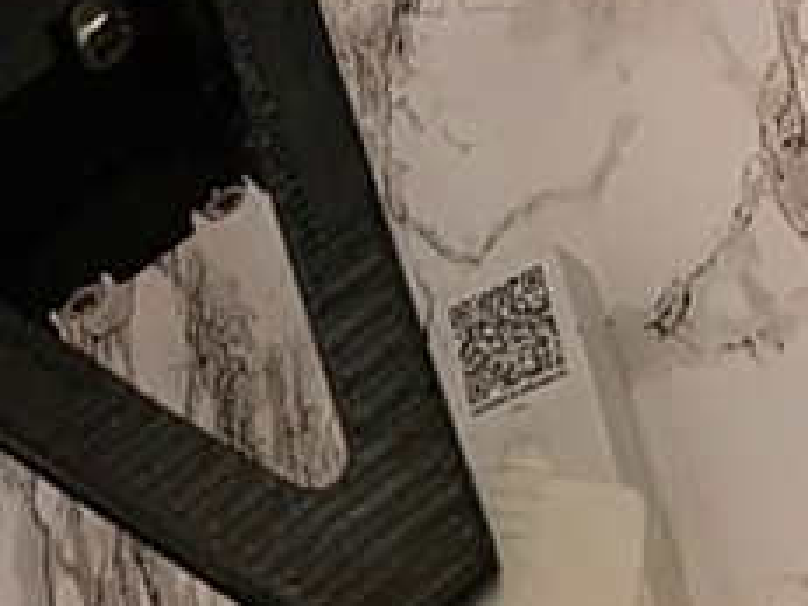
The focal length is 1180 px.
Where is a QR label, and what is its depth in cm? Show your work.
Position in the image: (505, 334)
Edges: (493, 288), (520, 394)
Size in pixels = √((520 - 493)² + (394 - 288)²) = 109 px
Physical size ≈ 2.6 cm
Depth = focal length × physical size / size in pixels = 1180 × 2.6 / 109 = 28.1 cm
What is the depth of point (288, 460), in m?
0.322
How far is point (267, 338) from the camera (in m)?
0.337
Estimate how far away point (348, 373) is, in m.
0.103
